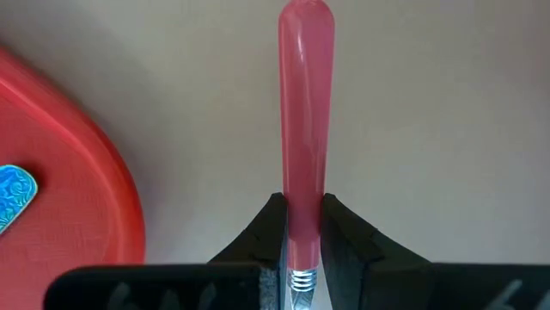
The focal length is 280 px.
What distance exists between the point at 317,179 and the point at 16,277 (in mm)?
148

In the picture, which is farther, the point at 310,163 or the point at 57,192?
the point at 57,192

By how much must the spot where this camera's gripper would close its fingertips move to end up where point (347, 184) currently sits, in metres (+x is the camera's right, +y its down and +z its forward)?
(0.028, -0.004, 0.042)

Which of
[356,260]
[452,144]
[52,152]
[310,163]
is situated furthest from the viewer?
[452,144]

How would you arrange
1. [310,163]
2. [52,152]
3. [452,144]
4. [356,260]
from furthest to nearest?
1. [452,144]
2. [52,152]
3. [310,163]
4. [356,260]

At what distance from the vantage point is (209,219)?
0.145 m

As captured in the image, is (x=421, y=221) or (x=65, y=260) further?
(x=421, y=221)

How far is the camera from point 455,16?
0.147m

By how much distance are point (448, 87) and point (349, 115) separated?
0.191 feet

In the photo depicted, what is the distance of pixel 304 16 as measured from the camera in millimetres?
83

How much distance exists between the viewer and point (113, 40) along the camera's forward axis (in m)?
0.128

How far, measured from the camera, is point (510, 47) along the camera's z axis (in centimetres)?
15.3

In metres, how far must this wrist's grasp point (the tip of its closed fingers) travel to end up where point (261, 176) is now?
0.041

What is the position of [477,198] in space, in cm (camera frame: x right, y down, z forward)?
(11.8, 2.4, 16.3)

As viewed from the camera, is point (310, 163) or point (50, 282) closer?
point (310, 163)

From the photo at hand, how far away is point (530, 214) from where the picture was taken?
168 millimetres

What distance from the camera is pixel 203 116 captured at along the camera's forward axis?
13.8 centimetres

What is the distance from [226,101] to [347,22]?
2.87 inches

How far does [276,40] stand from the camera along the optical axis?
13.7 centimetres

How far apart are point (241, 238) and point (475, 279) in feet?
0.161

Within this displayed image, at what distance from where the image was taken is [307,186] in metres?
0.096

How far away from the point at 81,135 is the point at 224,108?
0.211 feet

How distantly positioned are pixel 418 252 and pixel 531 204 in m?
0.077

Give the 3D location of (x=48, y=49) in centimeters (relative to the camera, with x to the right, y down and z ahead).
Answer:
(-10.4, -4.9, 12.5)

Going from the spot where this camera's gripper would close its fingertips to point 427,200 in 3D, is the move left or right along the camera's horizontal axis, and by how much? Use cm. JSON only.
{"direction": "right", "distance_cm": 7.6}

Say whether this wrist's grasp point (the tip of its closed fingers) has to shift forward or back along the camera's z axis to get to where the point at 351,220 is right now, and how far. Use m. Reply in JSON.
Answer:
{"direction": "back", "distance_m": 0.029}

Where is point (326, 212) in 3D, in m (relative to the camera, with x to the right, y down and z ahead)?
(0.015, 0.017, 0.089)
